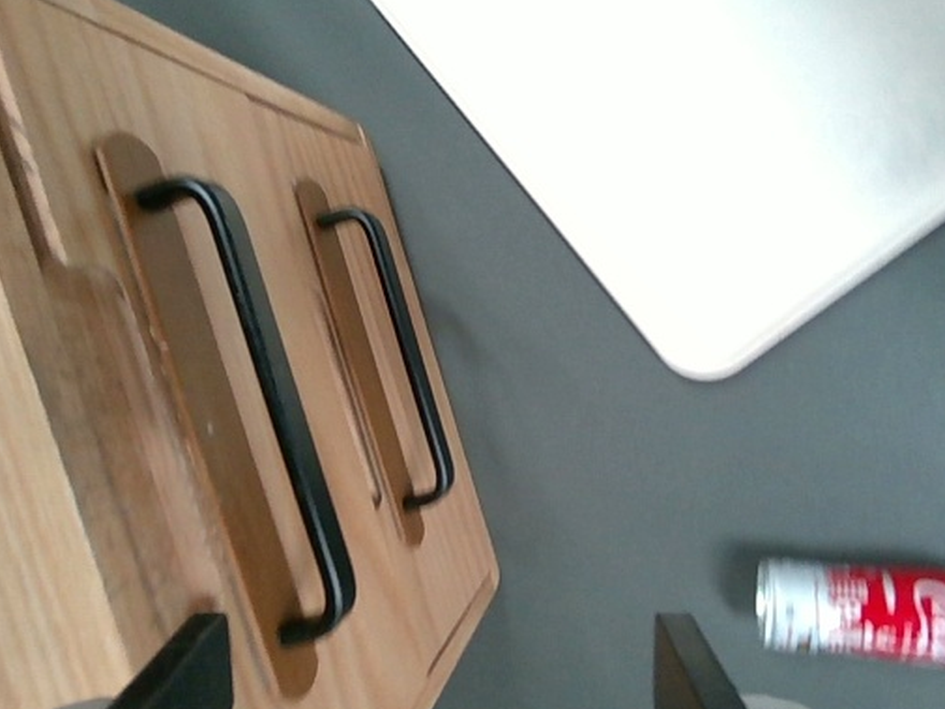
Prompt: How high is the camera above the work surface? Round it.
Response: The camera is at 0.49 metres.

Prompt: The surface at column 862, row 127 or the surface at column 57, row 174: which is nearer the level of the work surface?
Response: It's the surface at column 862, row 127.

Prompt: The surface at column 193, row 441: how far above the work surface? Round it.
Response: Its height is 0.29 metres.

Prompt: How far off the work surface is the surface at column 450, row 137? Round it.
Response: It's 0.00 metres up.

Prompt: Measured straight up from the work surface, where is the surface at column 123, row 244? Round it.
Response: Its height is 0.29 metres.

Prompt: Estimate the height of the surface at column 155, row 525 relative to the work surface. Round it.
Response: Its height is 0.32 metres.

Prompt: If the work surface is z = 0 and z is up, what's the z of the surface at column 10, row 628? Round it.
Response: It's 0.34 metres up.

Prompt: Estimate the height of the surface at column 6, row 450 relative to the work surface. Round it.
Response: Its height is 0.34 metres.

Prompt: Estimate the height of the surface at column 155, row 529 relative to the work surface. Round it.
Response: It's 0.32 metres up.

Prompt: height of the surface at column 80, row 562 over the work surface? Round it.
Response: Its height is 0.34 metres.

